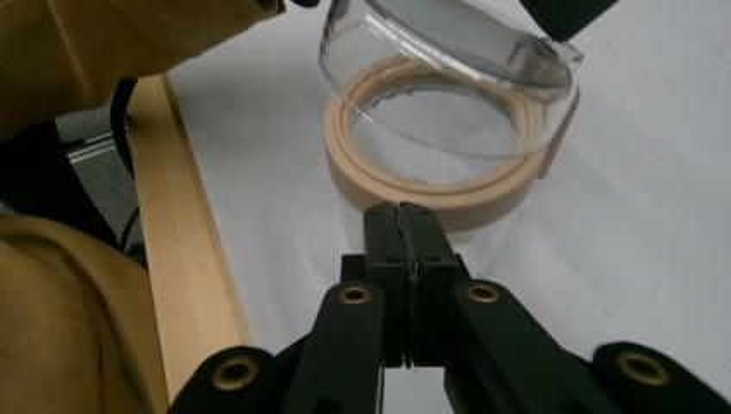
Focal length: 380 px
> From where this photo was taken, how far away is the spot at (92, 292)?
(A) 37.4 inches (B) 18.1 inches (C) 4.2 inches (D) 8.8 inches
(D) 8.8 inches
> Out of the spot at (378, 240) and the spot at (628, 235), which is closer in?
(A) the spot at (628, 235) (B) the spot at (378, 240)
(B) the spot at (378, 240)
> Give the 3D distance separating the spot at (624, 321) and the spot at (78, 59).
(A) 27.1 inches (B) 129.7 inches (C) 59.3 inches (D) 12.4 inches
(D) 12.4 inches
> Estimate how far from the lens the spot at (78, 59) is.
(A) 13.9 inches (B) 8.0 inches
(B) 8.0 inches
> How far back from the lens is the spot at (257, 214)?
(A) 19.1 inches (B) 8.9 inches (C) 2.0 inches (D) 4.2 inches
(B) 8.9 inches
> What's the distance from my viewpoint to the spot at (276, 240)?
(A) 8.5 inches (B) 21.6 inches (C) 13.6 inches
(A) 8.5 inches
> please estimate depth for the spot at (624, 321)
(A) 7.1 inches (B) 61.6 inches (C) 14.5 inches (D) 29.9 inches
(A) 7.1 inches
